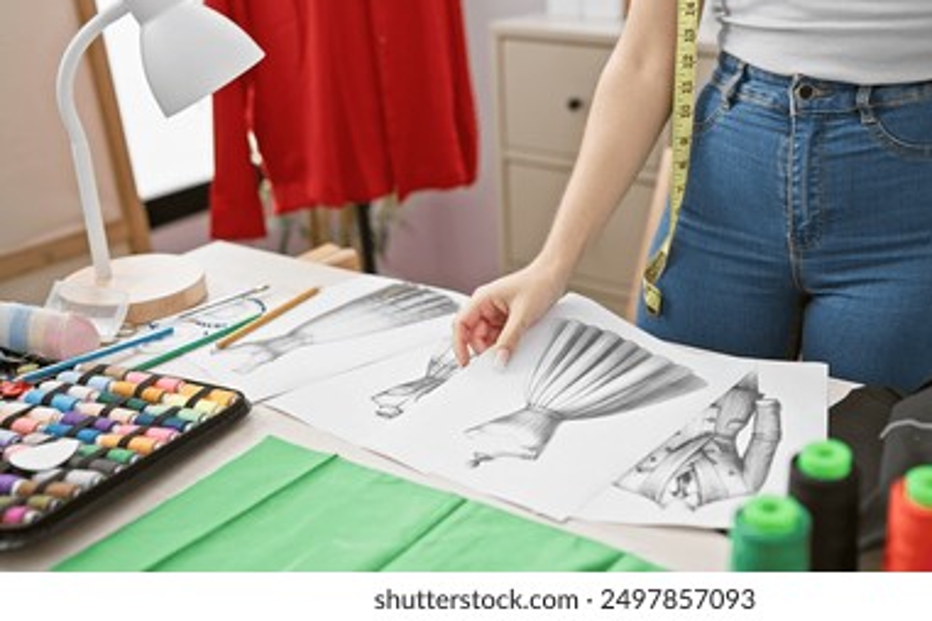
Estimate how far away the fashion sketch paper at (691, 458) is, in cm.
89.9
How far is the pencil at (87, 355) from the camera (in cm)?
110.5
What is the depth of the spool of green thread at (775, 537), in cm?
64.4
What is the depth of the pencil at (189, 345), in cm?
115.3
